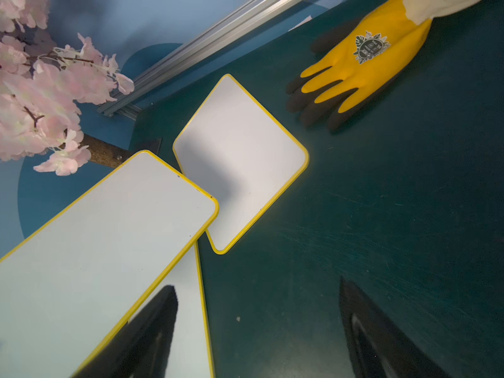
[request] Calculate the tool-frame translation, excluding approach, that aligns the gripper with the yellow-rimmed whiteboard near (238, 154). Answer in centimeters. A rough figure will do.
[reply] left: 3 cm and down: 4 cm
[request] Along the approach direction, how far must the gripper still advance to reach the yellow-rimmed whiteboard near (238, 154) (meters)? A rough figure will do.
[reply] 0.30 m
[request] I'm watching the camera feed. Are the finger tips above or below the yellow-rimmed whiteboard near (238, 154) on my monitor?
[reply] below
